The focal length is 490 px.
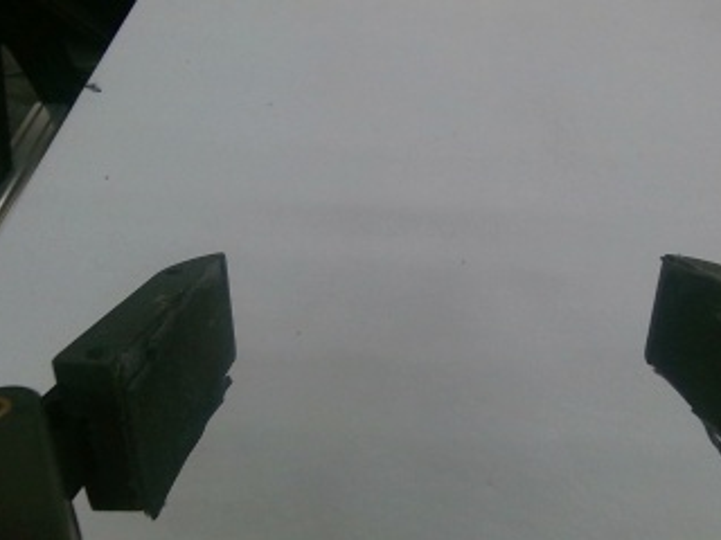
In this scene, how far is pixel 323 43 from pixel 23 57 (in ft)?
4.282

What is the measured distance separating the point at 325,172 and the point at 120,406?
0.139m

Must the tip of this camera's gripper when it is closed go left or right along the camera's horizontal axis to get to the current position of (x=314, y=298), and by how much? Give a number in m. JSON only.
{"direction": "left", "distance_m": 0.031}

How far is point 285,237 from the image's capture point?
0.172 metres

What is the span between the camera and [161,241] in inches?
6.72

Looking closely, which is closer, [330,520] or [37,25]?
[330,520]

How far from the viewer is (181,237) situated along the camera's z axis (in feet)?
0.564

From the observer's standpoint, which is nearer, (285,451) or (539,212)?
(285,451)

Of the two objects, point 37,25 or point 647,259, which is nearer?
point 647,259

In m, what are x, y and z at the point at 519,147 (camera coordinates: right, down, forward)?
(0.066, -0.051, 0.199)

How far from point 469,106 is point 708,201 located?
0.339ft

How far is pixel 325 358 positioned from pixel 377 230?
5.1cm

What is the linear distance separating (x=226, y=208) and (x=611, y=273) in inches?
5.41

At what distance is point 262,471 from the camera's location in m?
0.128

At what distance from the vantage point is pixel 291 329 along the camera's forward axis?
0.497 ft

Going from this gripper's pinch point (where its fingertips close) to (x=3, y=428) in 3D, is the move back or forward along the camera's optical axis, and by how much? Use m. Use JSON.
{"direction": "back", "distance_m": 0.053}

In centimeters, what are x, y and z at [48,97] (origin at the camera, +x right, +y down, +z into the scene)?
(-79.6, -44.1, 129.3)

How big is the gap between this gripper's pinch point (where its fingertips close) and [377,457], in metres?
0.047

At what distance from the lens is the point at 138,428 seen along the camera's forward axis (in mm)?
66

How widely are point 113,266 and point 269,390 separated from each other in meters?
0.070

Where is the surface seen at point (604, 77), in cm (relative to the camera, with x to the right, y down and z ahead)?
(11.7, -9.2, 22.7)

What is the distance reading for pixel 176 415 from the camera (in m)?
0.076

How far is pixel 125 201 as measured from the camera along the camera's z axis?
18.1cm

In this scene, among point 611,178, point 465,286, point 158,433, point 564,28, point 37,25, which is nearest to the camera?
point 158,433

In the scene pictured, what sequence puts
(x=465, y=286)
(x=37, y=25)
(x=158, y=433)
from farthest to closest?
(x=37, y=25) > (x=465, y=286) > (x=158, y=433)

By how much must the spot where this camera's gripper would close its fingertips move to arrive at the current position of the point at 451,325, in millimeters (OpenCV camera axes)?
(12, 10, 39)

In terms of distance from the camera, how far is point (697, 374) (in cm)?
8.3
